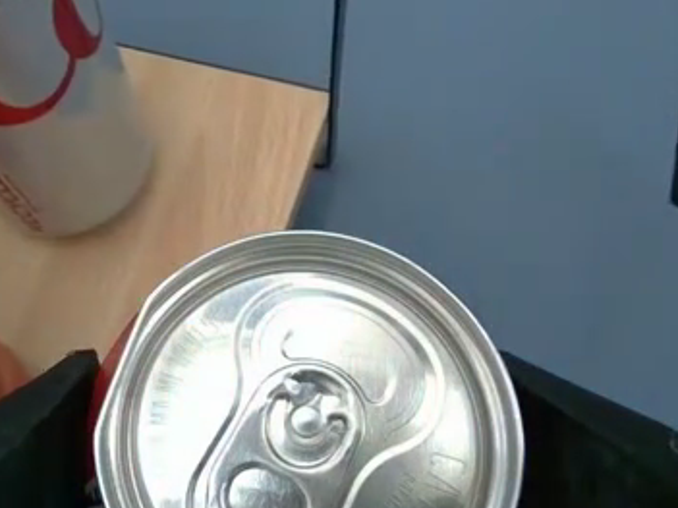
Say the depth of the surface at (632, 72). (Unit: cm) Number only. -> 32
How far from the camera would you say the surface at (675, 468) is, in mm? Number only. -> 71
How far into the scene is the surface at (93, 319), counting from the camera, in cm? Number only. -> 21
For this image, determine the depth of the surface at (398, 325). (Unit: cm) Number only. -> 9
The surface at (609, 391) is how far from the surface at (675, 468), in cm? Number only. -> 20
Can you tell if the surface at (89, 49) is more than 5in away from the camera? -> Yes
